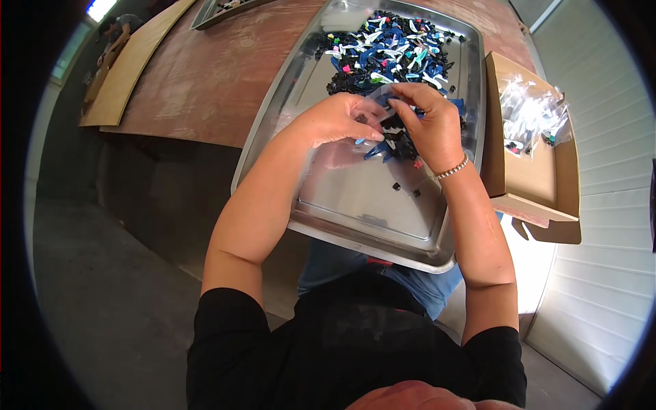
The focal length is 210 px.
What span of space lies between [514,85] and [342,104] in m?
0.388

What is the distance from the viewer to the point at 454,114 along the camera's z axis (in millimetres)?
204

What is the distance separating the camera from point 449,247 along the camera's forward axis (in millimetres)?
310

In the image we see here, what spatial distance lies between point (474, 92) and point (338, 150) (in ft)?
1.019

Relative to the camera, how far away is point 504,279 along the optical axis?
0.737ft

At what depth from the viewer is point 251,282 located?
9.38 inches

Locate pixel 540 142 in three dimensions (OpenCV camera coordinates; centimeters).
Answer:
(47.5, -15.4, 33.0)

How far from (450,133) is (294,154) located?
192 mm

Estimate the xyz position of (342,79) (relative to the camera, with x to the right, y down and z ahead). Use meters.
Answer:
(-0.007, -0.241, 0.350)

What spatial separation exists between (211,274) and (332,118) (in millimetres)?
253

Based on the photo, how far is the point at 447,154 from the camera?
0.220 metres

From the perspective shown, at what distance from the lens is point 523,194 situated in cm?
32.0

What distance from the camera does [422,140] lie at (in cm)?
23.0

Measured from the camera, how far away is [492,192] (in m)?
0.290

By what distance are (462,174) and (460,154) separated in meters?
0.027

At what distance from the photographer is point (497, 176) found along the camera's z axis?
0.909ft

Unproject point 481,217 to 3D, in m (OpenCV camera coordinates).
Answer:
(0.175, 0.016, 0.230)
